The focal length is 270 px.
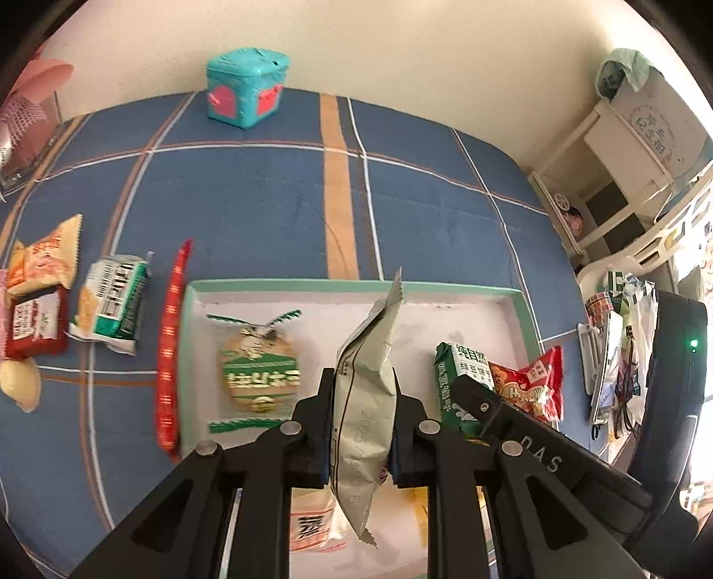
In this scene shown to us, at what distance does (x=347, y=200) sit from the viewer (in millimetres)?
246

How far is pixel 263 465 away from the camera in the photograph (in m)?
0.062

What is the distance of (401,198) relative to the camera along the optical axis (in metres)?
0.270

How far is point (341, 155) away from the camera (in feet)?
0.876

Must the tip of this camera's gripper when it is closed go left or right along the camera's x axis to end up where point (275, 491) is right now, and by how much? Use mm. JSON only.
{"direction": "left", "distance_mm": 19}

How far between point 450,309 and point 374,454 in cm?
18.5

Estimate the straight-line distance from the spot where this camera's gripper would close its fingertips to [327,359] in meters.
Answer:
0.058

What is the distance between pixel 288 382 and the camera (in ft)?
0.497

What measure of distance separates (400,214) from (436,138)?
0.215m

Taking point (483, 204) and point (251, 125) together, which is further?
point (483, 204)

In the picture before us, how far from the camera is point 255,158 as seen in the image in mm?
231

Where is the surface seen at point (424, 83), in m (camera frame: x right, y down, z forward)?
(0.111, -0.354, 0.318)

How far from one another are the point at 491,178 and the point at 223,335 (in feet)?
1.420

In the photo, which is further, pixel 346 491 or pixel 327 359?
pixel 327 359

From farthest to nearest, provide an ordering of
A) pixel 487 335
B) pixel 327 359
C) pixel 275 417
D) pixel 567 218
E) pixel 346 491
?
pixel 567 218 → pixel 487 335 → pixel 327 359 → pixel 275 417 → pixel 346 491

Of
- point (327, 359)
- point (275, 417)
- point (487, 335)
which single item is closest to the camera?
point (275, 417)

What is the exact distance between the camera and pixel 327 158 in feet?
0.848

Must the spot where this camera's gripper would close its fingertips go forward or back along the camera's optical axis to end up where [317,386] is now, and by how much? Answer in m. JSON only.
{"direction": "forward", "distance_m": 0.046}

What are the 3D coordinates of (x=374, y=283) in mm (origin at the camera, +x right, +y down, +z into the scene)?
(13, -15, 189)

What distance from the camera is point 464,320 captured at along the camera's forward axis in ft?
0.781

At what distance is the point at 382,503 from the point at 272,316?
0.508 feet

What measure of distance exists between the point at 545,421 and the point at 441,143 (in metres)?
0.399

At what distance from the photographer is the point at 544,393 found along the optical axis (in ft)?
0.584

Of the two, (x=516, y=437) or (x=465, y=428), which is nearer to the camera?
(x=516, y=437)

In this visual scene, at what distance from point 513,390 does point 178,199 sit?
332mm

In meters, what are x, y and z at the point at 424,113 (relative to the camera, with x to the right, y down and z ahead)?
(0.120, -0.330, 0.374)

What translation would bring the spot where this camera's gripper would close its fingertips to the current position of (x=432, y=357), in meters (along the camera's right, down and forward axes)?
(0.063, 0.007, 0.082)
